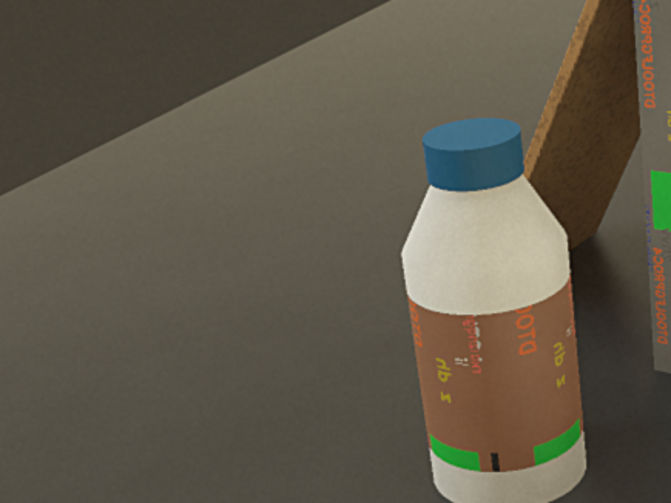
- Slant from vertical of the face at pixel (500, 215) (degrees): 29
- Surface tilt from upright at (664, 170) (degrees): 0
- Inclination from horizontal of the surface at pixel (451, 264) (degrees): 61
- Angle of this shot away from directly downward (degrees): 68
